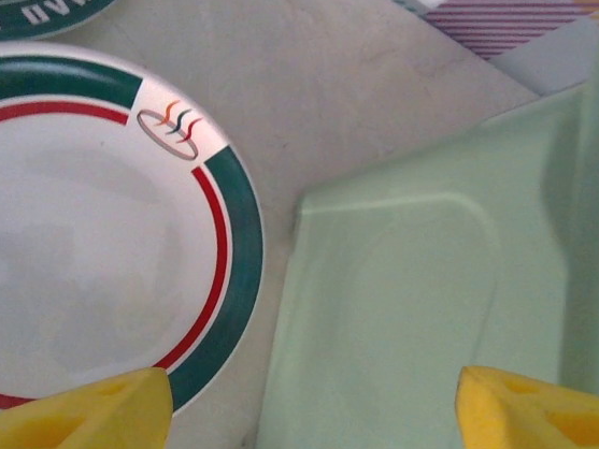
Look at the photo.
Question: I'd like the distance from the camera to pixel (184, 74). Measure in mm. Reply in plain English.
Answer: I'd say 233 millimeters.

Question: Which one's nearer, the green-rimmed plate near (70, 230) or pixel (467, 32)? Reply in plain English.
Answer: Going with the green-rimmed plate near (70, 230).

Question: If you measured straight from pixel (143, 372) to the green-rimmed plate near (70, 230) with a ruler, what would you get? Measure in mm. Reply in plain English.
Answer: Close to 141 millimeters.

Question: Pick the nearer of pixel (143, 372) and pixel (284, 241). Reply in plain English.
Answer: The nearer one is pixel (143, 372).

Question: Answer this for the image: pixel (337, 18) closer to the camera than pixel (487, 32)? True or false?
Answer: True

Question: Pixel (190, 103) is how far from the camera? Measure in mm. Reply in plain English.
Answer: Roughly 217 millimeters from the viewpoint.

